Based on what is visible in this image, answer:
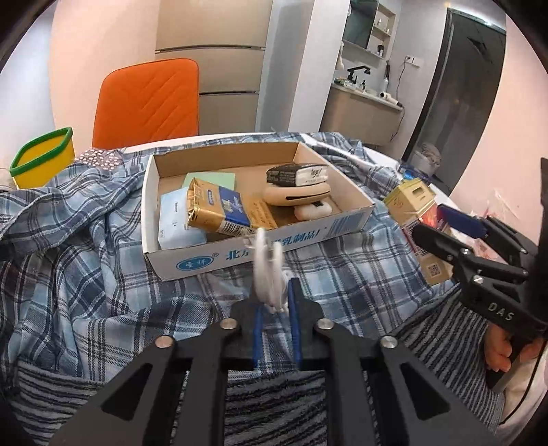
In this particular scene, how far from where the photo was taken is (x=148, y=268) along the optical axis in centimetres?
17.5

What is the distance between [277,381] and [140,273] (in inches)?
6.05

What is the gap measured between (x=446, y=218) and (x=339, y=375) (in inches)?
7.48

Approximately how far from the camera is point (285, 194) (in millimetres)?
215

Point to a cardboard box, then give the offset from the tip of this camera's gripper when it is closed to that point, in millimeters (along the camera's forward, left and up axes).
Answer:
(240,256), offset (49, 28, 11)

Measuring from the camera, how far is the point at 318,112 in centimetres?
119.5

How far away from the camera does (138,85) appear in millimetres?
400

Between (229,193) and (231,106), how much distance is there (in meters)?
0.936

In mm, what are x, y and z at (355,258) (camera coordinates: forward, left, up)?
(225, -93, -34)

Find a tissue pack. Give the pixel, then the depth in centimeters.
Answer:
[178, 220], 17.5 centimeters

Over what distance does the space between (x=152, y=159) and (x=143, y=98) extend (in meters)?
0.390

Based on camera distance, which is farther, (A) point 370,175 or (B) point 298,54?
(B) point 298,54

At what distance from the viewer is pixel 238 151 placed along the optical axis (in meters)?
0.304

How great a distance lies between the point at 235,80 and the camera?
0.822m

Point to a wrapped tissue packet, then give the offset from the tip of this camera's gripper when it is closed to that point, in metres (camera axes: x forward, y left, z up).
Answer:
(296,174), offset (0.087, -0.025, 0.093)

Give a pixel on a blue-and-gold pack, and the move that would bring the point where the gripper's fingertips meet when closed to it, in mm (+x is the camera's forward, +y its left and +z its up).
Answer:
[219,209], offset (41, 44, 51)

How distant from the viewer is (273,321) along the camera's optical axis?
0.162 meters

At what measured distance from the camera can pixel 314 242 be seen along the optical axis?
0.728 ft

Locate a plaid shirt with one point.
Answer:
[86, 247]

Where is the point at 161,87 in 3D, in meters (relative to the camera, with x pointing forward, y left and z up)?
(0.422, 0.308, 0.388)

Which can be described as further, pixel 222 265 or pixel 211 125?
pixel 211 125

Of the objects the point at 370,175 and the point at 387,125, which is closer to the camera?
the point at 370,175
